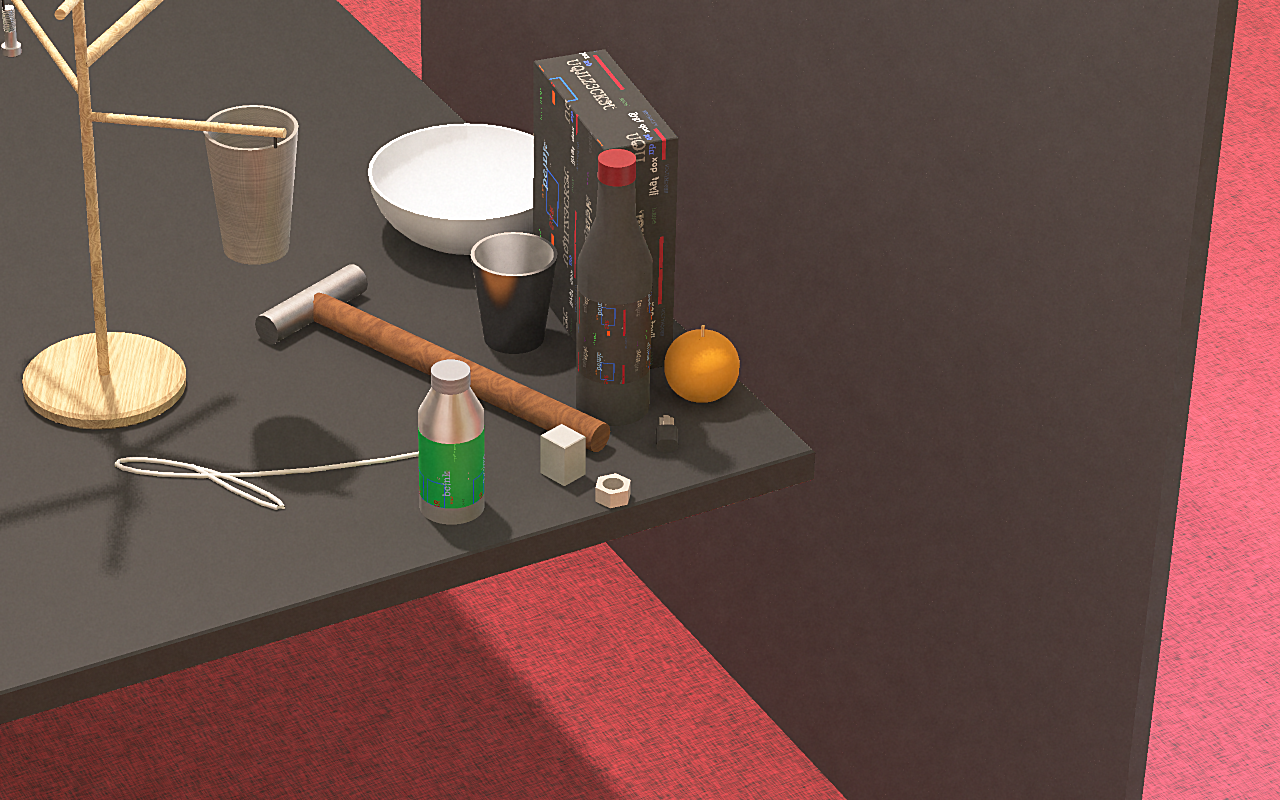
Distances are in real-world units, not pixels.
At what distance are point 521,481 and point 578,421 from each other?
0.236ft

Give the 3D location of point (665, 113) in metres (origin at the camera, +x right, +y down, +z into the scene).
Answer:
(0.027, -0.300, 3.790)

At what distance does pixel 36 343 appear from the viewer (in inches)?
119.03

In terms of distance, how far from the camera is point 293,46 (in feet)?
11.43

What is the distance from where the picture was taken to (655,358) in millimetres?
3004

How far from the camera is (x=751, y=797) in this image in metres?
3.82

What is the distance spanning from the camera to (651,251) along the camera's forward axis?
2.95 metres

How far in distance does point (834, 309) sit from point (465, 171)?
0.49 meters

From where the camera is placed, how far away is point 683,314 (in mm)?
3872

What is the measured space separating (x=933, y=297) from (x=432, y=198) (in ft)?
1.63

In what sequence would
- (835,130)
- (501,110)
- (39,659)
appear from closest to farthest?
(39,659), (835,130), (501,110)

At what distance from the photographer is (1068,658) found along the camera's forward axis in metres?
3.34

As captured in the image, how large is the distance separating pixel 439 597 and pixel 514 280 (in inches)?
46.70

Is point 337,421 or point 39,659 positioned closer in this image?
point 39,659

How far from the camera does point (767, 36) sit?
11.647ft

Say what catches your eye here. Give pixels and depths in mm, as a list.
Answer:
- hammer [416, 352]: 2983 mm

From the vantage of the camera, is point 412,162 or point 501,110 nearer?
point 412,162

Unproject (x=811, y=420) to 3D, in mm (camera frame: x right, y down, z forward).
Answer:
(174, 21, 3672)
